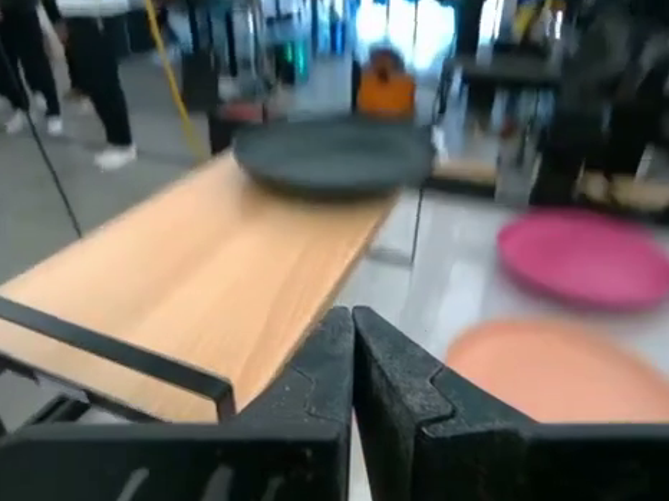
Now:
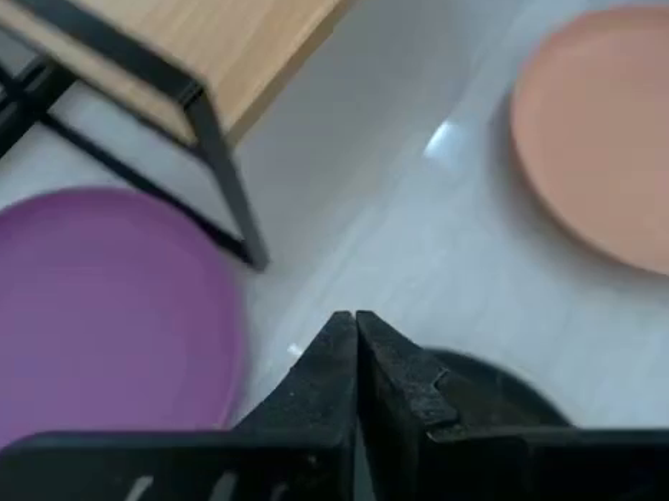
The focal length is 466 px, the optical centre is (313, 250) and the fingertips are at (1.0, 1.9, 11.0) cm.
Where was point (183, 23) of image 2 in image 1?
[202, 347]
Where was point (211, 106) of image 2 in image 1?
[236, 395]
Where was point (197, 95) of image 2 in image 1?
[226, 392]
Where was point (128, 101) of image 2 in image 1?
[157, 412]
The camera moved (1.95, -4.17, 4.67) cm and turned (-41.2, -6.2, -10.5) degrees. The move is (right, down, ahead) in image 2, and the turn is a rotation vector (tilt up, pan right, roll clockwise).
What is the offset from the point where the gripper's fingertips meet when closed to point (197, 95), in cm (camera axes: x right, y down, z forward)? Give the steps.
Same point in image 1: (226, 392)
Lens distortion: small
Corrected for the turn = (226, 392) rotated by (41.2, 6.2, 10.5) degrees = (283, 27)
Disparity in x = 283 − 197 = 86 px
Pixels from centre = 283 − 313 = -30 px
Depth = (focal length × move right − pixels from centre × move ahead) / disparity = (466 × 1.95 − (-30) × 4.67) / 86 = (908.7 − (-140.1)) / 86 = 1048.8 / 86 = 12.2 cm
Right of the camera = (x − centre x) × depth / focal length = (197 − 313) × 12.2 / 466 = -3.0 cm
Down from the camera = (y − centre y) × depth / focal length = (95 − 250) × 12.2 / 466 = -4.1 cm
From the fingertips = (right, down, depth) − fingertips = (-3.0, -4.1, 12.2) − (1.0, 1.9, 11.0) = (-4.0, -6.0, 1.2) cm
Is that point where the fingertips would close? no
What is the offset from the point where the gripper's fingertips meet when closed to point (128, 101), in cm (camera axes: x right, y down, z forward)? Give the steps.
Same point in image 1: (157, 412)
Lens distortion: small
Corrected for the turn = (157, 412) rotated by (41.2, 6.2, 10.5) degrees = (214, 35)
Disparity in x = 214 − 128 = 86 px
Pixels from centre = 214 − 313 = -99 px
Depth = (focal length × move right − pixels from centre × move ahead) / disparity = (466 × 1.95 − (-99) × 4.67) / 86 = (908.7 − (-462.33)) / 86 = 1371.03 / 86 = 15.9 cm
Right of the camera = (x − centre x) × depth / focal length = (128 − 313) × 15.9 / 466 = -6.3 cm
Down from the camera = (y − centre y) × depth / focal length = (101 − 250) × 15.9 / 466 = -5.1 cm
From the fingertips = (right, down, depth) − fingertips = (-6.3, -5.1, 15.9) − (1.0, 1.9, 11.0) = (-7.3, -7.0, 4.9) cm
Is that point where the fingertips would close? no
